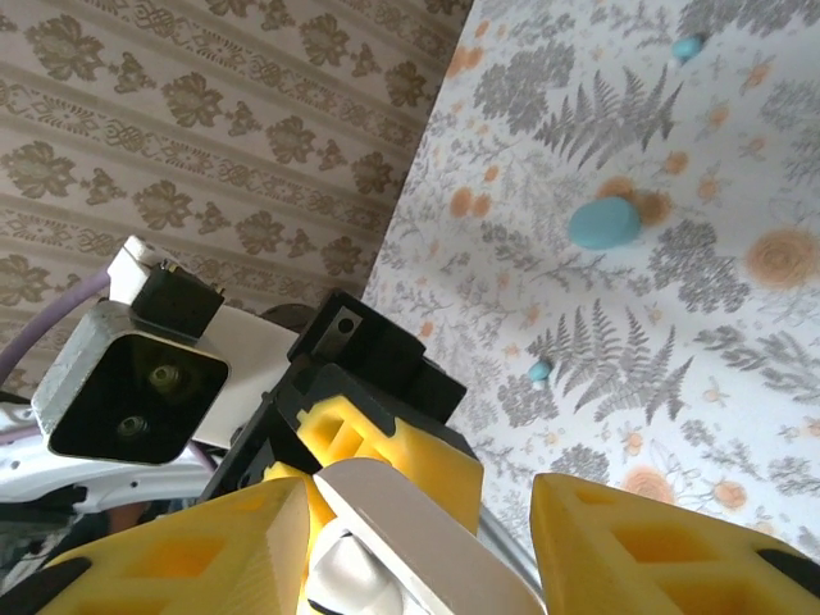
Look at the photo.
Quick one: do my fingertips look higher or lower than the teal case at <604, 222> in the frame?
Lower.
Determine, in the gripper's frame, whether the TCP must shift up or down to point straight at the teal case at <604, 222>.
Down.
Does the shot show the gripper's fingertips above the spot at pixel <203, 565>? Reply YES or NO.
YES.
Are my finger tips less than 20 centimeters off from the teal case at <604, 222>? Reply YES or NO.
NO.
